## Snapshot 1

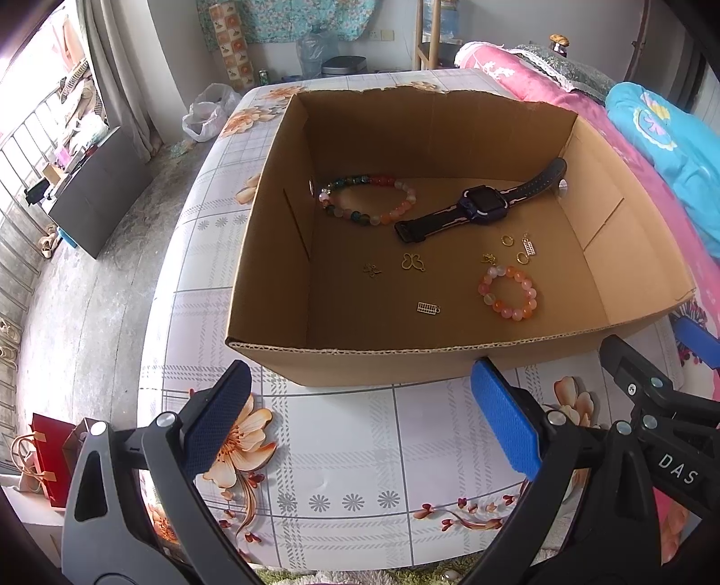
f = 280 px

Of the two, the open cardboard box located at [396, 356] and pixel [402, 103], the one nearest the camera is the open cardboard box located at [396, 356].
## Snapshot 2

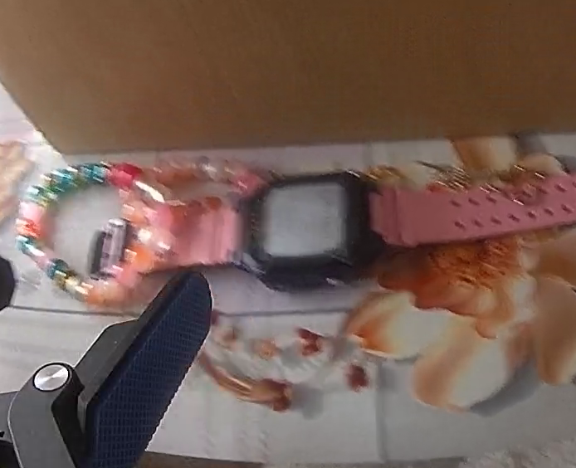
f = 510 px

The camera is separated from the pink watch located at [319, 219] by 0.18 meters.
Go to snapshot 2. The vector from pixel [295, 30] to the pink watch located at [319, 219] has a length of 0.06 meters.
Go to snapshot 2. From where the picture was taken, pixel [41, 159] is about 0.26 meters away.
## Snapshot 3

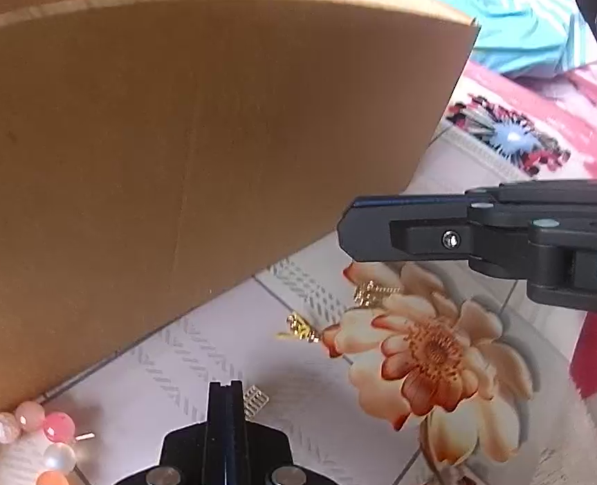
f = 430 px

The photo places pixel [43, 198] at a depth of 0.07 meters.
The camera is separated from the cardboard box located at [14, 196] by 0.06 meters.
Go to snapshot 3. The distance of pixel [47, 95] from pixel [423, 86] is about 0.15 meters.
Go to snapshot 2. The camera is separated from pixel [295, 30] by 0.16 meters.
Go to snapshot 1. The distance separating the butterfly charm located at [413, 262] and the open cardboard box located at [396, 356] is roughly 0.15 meters.
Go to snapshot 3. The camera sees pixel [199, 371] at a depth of 0.13 meters.
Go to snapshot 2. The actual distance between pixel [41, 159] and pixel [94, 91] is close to 0.08 meters.
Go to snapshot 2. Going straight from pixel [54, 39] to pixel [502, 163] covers 0.19 meters.
